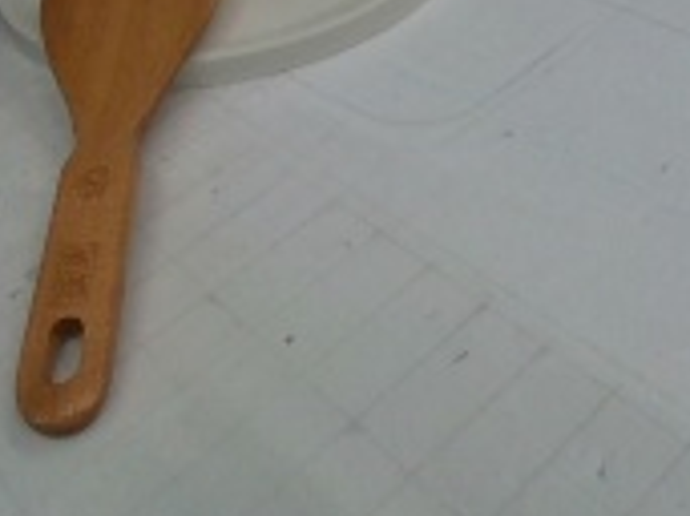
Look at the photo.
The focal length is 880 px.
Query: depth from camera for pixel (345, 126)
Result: 11.3in
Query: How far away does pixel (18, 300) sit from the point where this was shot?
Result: 9.9in
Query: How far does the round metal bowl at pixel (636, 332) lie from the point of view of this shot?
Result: I don't see a round metal bowl.
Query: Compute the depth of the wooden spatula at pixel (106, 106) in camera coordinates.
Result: 11.1in
